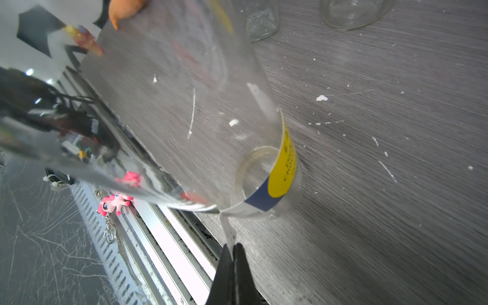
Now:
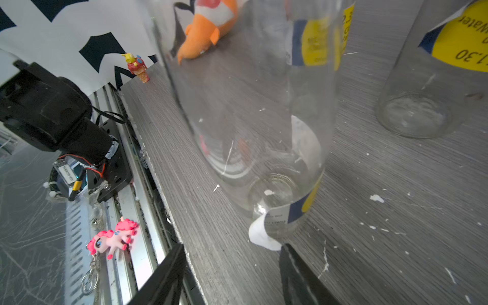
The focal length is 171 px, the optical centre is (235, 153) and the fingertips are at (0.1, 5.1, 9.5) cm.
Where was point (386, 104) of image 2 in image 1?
[330, 1]
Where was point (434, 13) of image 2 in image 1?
out of view
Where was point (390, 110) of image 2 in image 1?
[334, 6]
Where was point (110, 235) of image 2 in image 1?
[112, 198]
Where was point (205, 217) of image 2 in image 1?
[186, 160]
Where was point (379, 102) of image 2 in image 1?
[323, 1]
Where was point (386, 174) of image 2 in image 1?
[329, 73]
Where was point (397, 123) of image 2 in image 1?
[341, 18]
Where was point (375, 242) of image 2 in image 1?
[320, 134]
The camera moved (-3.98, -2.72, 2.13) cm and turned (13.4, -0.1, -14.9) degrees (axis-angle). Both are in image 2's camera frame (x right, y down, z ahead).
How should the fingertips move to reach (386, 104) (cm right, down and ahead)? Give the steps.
Same point in image 1: (330, 1)
Lens distortion: small
Corrected for the turn = (330, 1) rotated by (-13.4, 0.1, 14.9) degrees = (344, 84)
Parallax in x = 344 - 386 = -42 px
Pixels from centre = 344 - 235 = 109 px
Depth = (focal length * move right - pixels from centre * move ahead) / parallax = (171 * (-3.98) - 109 * 2.13) / (-42) = (-680.58 - 232.17) / (-42) = -912.75 / (-42) = 21.7 cm
Right of the camera: about 19.4 cm
Down from the camera: about -5.8 cm
Offset = (right, down, depth) - fingertips = (19.4, -5.8, 21.7) - (0.1, 5.1, 9.5) = (19.3, -10.9, 12.2) cm
Would the fingertips close on that exact spot? no
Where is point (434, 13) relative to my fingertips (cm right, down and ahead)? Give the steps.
Same point in image 1: out of view, so can't triangulate
Depth by eye: about 11.8 cm
Right of the camera: about 13.8 cm
Down from the camera: about -9.0 cm
Offset = (right, down, depth) - fingertips = (13.8, -9.0, 11.8) - (0.1, 5.1, 9.5) = (13.7, -14.1, 2.3) cm
Would the fingertips close on that exact spot? no
